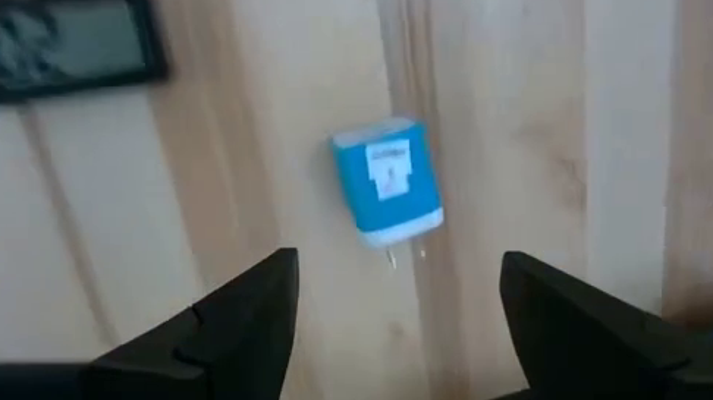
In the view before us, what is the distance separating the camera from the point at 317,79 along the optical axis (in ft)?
0.603

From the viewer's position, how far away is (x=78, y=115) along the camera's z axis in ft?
0.559

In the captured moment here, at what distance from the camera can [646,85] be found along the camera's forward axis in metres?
0.213

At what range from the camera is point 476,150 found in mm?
206

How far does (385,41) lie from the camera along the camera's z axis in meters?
0.185

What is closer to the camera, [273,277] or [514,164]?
[273,277]

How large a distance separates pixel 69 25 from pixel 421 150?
12.3 centimetres

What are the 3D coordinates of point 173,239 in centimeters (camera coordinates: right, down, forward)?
(-7.3, 1.6, 19.1)

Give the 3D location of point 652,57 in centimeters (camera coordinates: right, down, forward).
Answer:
(13.2, -6.4, 21.0)

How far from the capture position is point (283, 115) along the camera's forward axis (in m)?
0.185

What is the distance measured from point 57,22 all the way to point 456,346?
0.211 m

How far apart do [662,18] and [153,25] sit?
0.684ft

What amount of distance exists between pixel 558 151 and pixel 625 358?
16.5 centimetres

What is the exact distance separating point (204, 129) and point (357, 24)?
0.071m

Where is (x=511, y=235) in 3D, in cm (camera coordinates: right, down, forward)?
(7.2, 1.6, 22.2)

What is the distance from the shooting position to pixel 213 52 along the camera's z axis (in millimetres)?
173

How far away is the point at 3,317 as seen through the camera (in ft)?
0.612

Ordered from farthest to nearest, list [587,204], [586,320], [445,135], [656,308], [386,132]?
[656,308], [587,204], [445,135], [386,132], [586,320]

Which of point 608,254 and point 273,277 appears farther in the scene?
point 608,254

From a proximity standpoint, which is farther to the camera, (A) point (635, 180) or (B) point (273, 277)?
(A) point (635, 180)

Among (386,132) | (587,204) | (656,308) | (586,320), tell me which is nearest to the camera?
(586,320)

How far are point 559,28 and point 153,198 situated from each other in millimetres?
179

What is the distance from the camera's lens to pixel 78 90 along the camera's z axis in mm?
156
